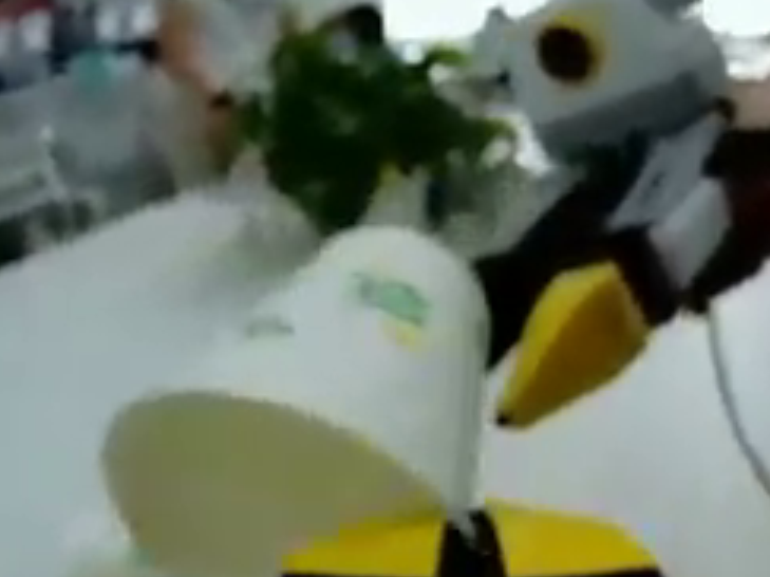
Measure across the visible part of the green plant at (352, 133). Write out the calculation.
Actual span ≈ 36.8 cm
Endpoints: (239, 133), (508, 133)
Apparent span = 508 - 239 = 269 px
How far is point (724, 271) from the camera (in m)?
0.27
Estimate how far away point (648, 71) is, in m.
0.23
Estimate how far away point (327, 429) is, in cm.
9.4
